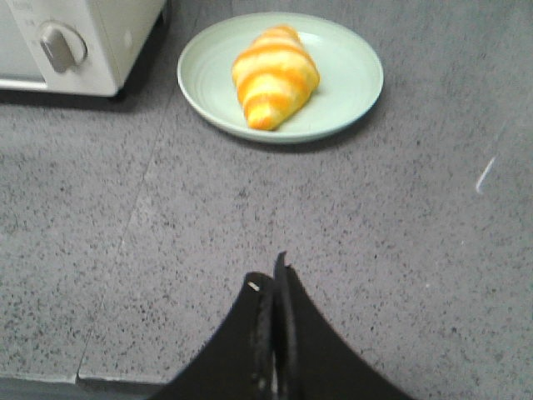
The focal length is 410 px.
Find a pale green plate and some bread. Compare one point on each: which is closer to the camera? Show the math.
Pale green plate: pixel (348, 66), depth ≈ 42.5 cm
Bread: pixel (275, 74), depth ≈ 36.1 cm
Depths: 36.1 < 42.5
Answer: bread
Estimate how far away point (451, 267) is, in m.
0.294
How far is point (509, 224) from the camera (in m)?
0.318
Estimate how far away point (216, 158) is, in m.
0.357
